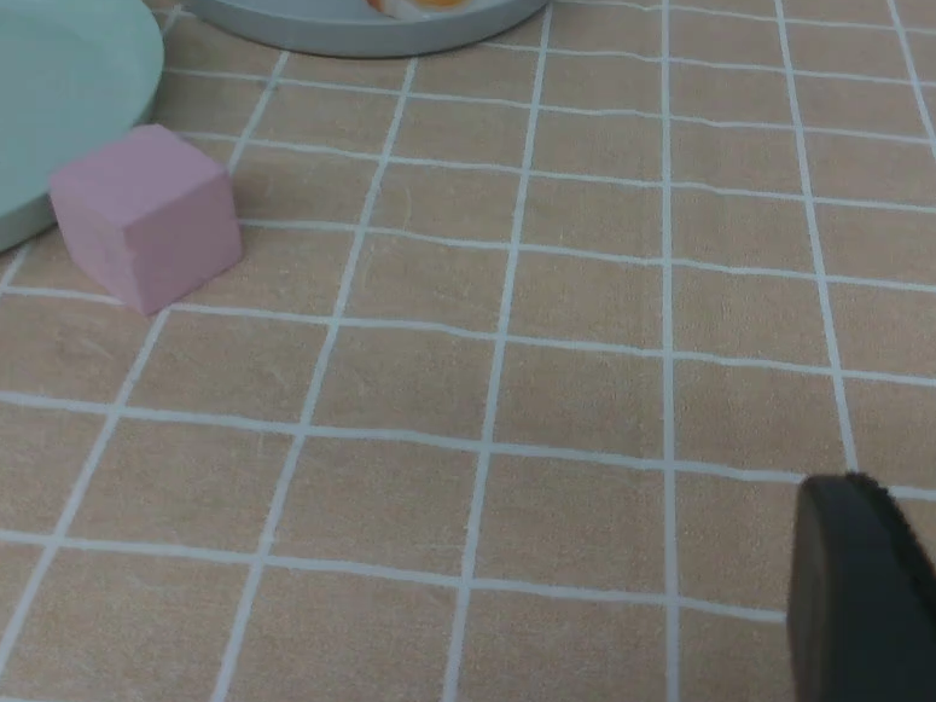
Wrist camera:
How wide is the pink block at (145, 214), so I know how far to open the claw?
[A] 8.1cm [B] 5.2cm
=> B
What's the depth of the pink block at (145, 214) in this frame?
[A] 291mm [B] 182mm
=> A
